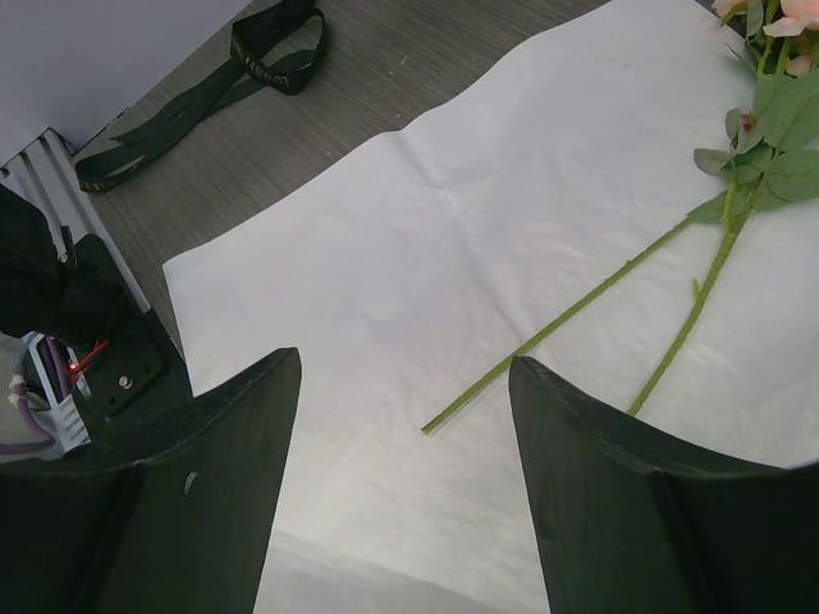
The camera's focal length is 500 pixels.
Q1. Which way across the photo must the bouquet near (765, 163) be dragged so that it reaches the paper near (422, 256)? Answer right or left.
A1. Left

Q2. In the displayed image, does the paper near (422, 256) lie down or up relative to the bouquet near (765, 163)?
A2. Down

